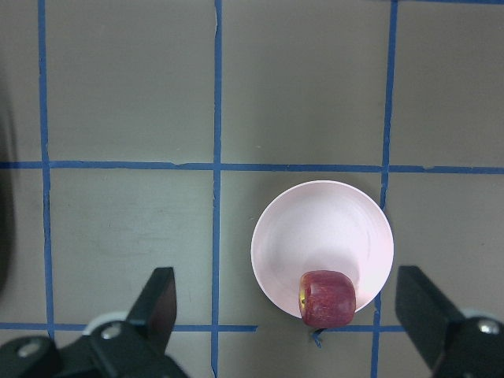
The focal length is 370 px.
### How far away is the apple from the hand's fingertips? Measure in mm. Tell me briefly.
About 328 millimeters.

